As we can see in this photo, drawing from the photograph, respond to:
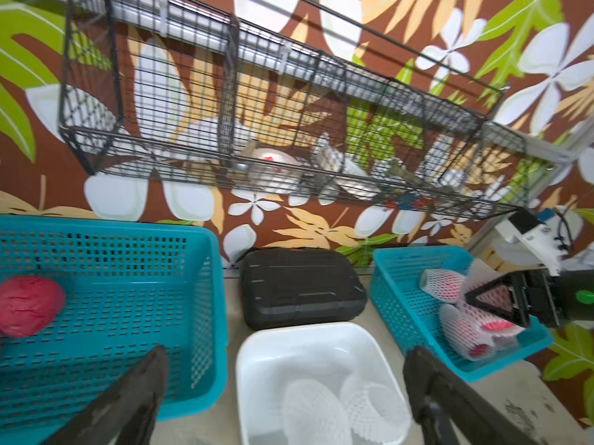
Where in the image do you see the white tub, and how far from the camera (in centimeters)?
[242, 366], 34.9 centimeters

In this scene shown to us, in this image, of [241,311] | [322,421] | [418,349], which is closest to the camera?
[418,349]

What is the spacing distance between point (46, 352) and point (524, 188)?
3.375 feet

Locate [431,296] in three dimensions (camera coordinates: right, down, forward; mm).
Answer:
(352, 183, 674)

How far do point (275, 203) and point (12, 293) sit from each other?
1.234ft

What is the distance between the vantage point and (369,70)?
12.97 inches

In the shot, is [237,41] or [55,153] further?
[55,153]

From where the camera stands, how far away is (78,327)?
1.166ft

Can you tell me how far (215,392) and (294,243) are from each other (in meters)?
0.330

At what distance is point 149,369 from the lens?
8.0cm

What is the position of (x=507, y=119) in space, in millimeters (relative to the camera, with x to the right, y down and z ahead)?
(417, -193, 509)

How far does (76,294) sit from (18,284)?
3.45 inches

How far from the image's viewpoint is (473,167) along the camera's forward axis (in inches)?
22.66

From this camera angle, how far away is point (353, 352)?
456 mm

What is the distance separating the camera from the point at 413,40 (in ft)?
1.160

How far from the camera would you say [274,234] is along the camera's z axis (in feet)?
1.735

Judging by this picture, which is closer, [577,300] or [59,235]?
[577,300]

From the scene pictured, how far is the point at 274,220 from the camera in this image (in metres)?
0.502
